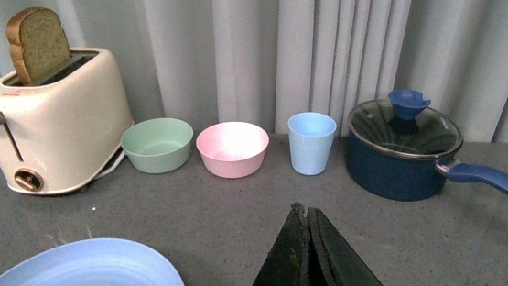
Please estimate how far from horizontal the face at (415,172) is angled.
86°
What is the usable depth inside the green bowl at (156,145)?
3.6 cm
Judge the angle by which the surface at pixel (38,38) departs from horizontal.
90°
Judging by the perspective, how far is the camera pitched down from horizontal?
33°
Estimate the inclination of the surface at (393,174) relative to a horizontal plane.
86°
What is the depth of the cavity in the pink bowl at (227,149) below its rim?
3.7 cm
